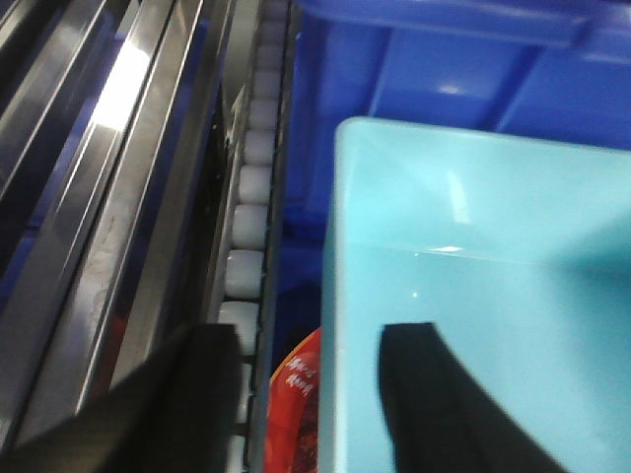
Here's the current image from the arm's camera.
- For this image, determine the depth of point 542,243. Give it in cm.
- About 32.6 cm
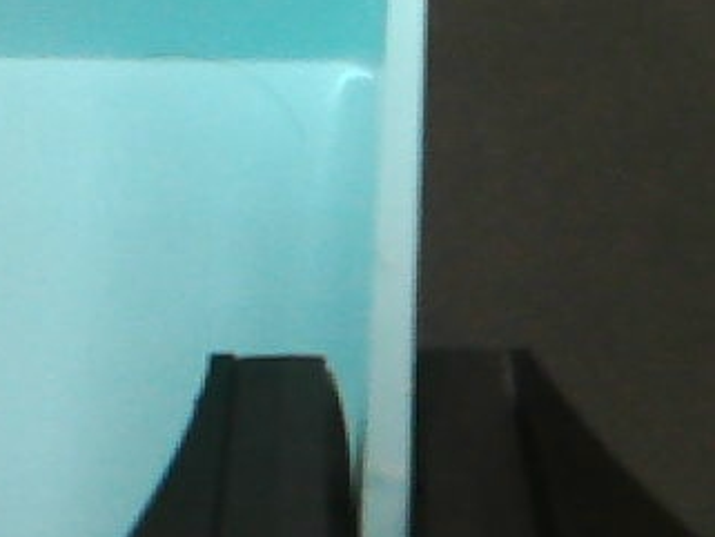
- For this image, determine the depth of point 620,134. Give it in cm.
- About 47.5 cm
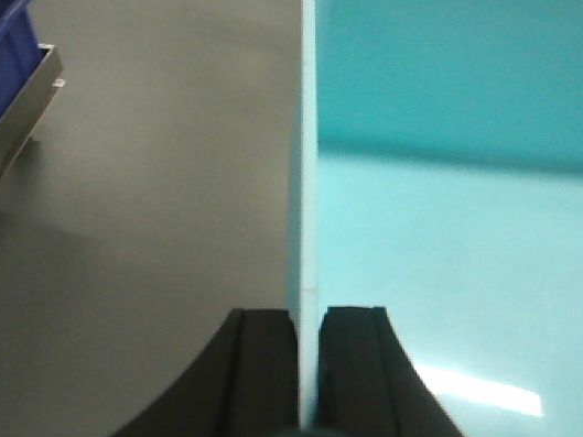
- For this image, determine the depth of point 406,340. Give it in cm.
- About 20.8 cm
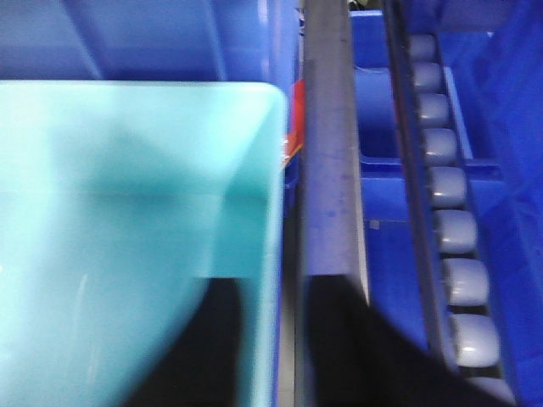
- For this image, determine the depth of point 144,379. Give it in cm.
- About 7.1 cm
